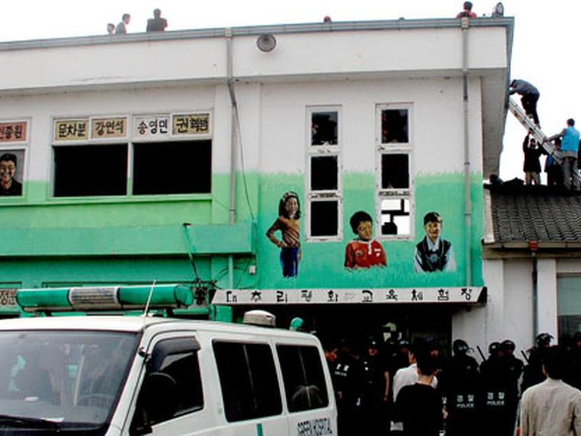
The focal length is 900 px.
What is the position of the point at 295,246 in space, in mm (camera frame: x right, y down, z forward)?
(84, 507, 16346)

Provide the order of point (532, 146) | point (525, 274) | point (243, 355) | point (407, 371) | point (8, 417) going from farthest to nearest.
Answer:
point (532, 146) > point (525, 274) > point (407, 371) > point (243, 355) > point (8, 417)

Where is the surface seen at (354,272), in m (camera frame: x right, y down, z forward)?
(1.13, 0.96, 16.06)

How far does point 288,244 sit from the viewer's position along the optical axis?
53.7 feet

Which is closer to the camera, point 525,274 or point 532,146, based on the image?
point 525,274

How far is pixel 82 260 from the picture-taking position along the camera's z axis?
1706 centimetres

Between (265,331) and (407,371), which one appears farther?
(407,371)

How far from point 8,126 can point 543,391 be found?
13.5 m

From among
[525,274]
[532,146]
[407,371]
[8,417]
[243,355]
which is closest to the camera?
[8,417]

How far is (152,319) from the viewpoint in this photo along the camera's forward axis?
6595 mm

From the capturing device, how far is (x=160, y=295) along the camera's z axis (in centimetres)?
760

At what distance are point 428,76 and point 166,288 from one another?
1017 cm

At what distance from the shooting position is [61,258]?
17.1 metres

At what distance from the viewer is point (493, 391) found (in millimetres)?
12292

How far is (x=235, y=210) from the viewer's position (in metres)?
16.6

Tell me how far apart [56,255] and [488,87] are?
8.64 metres

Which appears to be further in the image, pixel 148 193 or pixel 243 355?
pixel 148 193

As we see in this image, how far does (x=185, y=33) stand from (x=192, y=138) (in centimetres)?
199

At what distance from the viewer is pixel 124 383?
578 centimetres

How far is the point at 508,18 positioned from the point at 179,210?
6982 mm

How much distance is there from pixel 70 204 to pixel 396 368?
7328mm

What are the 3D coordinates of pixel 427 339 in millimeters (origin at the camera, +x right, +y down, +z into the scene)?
(1082, 964, 7138)

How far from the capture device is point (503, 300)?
15523 millimetres
